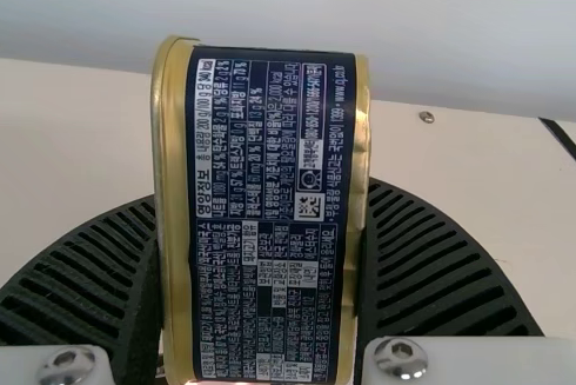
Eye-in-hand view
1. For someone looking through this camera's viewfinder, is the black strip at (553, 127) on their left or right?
right
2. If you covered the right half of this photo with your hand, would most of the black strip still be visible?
no
